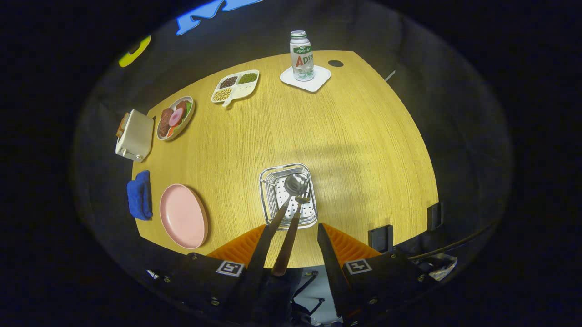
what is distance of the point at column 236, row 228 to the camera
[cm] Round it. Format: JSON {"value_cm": 30}
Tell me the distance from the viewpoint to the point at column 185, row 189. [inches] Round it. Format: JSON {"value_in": 12}
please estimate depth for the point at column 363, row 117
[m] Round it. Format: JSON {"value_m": 0.33}
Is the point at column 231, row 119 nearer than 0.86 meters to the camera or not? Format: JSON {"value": true}
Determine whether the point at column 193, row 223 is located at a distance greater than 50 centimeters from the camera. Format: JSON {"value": false}
